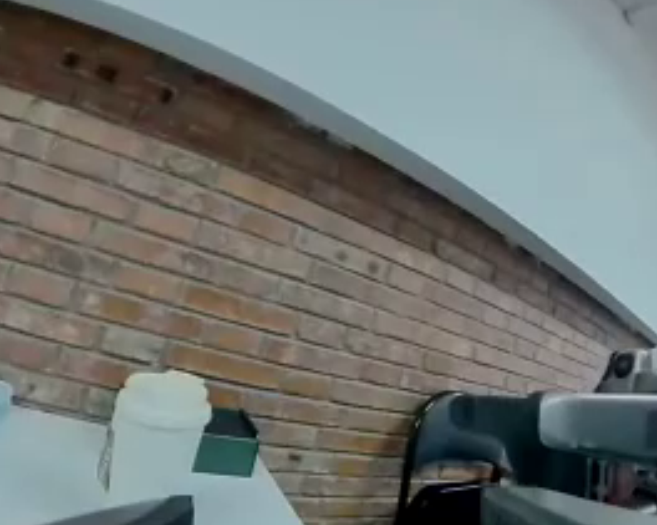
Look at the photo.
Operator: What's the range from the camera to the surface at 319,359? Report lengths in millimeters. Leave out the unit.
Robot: 785
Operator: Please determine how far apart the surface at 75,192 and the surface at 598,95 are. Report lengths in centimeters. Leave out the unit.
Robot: 157
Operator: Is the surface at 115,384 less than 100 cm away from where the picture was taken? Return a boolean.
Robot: True
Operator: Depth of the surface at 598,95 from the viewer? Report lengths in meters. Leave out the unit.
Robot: 1.13
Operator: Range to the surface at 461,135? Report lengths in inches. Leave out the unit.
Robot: 32
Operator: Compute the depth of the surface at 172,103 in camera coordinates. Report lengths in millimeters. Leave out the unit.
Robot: 677
